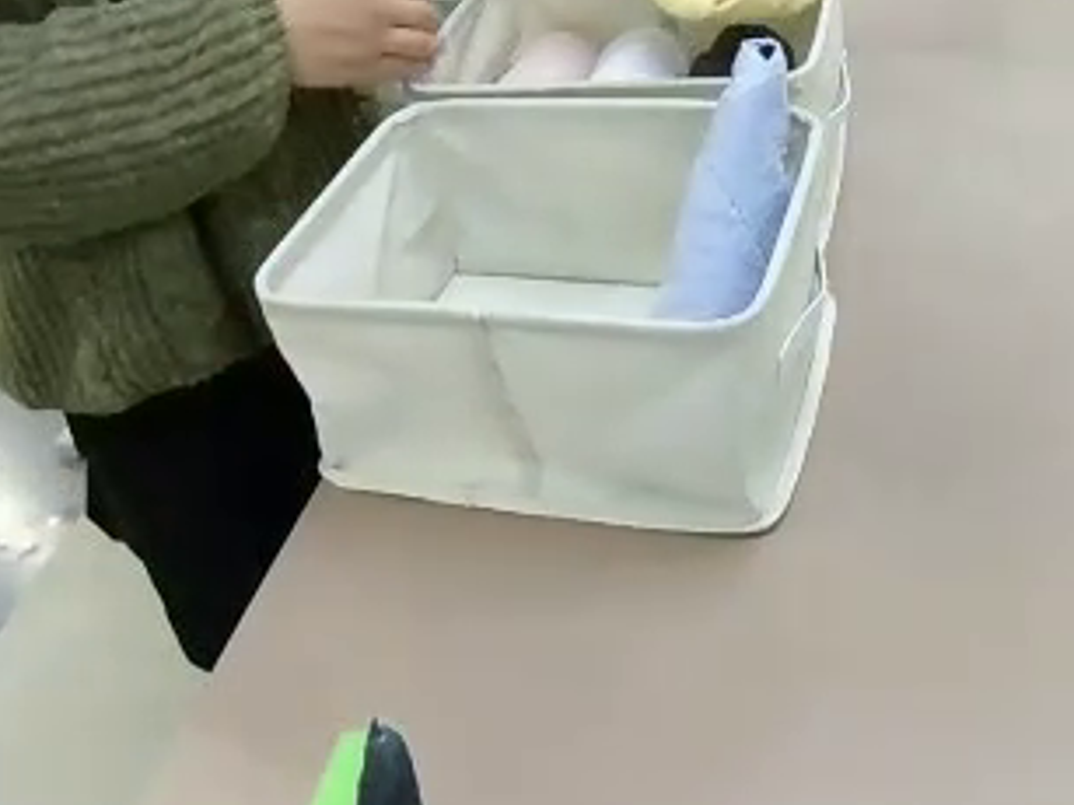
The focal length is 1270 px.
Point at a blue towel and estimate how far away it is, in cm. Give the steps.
Position in the image: (739, 187)
Edges: (695, 172), (789, 200)
Size in the image = √((789 - 695)² + (200 - 172)²) = 98 px
Physical size ≈ 5.3 cm
Distance = focal length × physical size / size in the image = 1270 × 5.3 / 98 = 68.7 cm
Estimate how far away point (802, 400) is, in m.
0.722
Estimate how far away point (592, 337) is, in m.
0.610
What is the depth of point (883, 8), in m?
1.157
